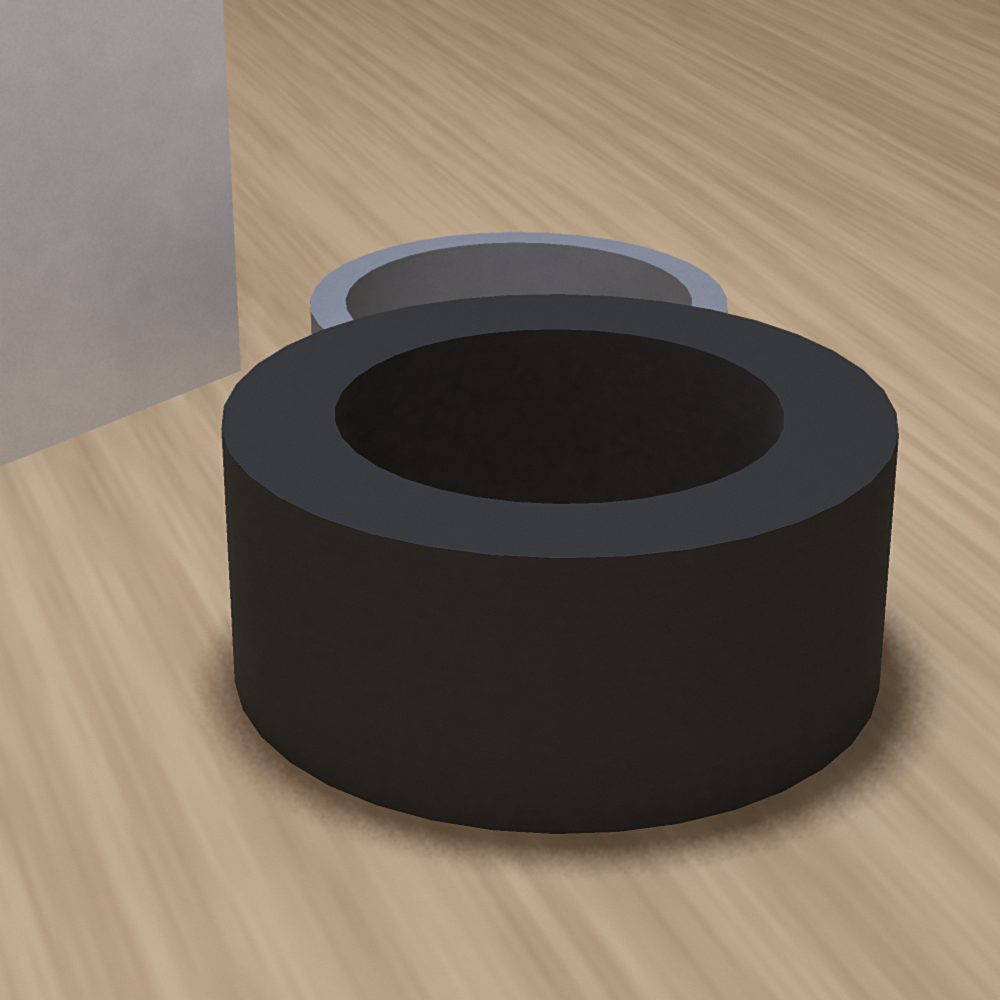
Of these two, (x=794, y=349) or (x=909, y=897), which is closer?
(x=909, y=897)

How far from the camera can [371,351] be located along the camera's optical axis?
0.426m

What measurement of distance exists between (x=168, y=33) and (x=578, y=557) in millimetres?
202

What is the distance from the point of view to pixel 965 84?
77.5cm

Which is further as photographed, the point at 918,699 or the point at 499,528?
the point at 918,699

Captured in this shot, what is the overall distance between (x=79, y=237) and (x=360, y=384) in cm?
10.9

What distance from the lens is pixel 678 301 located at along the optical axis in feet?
1.752

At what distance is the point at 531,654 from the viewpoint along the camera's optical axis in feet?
1.174

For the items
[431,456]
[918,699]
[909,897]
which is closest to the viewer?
[909,897]

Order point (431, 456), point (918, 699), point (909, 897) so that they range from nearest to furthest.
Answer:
1. point (909, 897)
2. point (918, 699)
3. point (431, 456)

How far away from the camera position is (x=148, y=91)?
502 millimetres

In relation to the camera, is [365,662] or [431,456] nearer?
[365,662]

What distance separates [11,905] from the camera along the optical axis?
353 millimetres

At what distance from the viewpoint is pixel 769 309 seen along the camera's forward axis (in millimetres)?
584

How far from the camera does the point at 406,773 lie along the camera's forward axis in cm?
37.3

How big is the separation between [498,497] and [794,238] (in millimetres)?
212

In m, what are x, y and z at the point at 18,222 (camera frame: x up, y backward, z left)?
(0.057, -0.484, 0.098)

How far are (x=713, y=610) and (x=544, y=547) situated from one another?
0.028 meters

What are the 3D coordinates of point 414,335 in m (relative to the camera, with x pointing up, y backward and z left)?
(0.030, -0.434, 0.016)

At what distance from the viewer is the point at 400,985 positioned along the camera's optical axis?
335 mm

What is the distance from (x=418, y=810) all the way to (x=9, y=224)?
17.3 cm

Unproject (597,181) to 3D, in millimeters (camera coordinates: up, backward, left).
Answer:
(91, -679, -28)

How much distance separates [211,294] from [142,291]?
0.070ft
